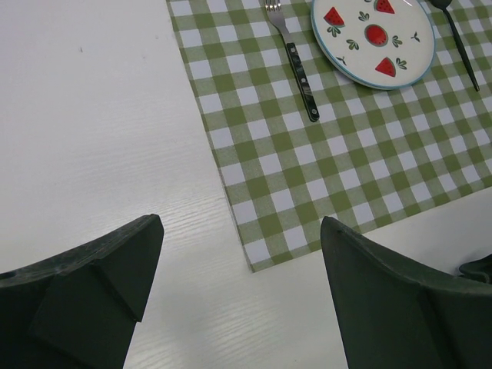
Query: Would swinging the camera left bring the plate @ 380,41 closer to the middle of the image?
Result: no
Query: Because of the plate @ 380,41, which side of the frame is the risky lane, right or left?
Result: right
